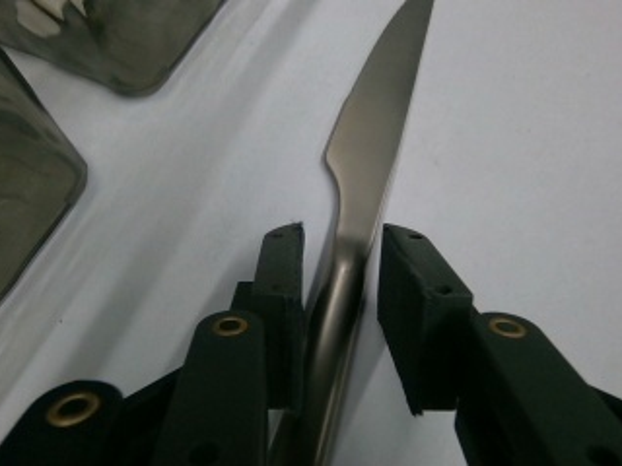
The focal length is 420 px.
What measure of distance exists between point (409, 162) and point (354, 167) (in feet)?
0.06

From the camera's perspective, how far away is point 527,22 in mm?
159

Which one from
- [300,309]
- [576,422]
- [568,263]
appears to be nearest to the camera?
[576,422]

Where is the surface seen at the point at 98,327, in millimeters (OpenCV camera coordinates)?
(-54, 24, 106)

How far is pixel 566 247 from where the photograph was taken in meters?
0.12

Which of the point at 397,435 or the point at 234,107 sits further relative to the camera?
the point at 234,107

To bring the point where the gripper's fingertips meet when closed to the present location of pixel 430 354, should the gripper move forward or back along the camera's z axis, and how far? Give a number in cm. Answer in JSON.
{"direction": "back", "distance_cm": 4.1}

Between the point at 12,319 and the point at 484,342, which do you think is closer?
the point at 484,342

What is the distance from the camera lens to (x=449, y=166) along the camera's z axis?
132 mm

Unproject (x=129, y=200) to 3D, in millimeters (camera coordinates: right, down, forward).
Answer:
(-52, -9, 119)

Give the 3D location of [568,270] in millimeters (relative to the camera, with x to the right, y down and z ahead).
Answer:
(74, 11, 121)

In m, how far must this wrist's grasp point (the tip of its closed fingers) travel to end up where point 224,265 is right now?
0.03

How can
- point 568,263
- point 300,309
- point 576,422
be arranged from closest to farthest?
point 576,422 → point 300,309 → point 568,263

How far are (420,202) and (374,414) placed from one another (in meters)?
0.06

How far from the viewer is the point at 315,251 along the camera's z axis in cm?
11.7

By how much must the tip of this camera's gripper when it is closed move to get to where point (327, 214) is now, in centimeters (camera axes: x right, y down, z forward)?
(-0.3, -1.3, 0.9)

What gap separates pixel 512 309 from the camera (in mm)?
115

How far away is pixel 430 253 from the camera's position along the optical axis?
0.08 metres

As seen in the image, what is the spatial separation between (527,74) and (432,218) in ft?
0.23

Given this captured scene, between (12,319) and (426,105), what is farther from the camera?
(426,105)

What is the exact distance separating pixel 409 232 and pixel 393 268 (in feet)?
0.04

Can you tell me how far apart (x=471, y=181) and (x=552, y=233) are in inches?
1.10

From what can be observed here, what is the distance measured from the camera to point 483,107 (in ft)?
0.47

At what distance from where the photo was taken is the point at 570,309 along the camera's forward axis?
0.12 m

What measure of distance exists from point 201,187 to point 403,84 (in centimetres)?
7.6

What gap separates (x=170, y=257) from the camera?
114 mm

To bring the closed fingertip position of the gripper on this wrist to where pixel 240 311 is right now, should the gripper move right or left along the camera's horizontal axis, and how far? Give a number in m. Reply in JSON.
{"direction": "left", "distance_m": 0.020}
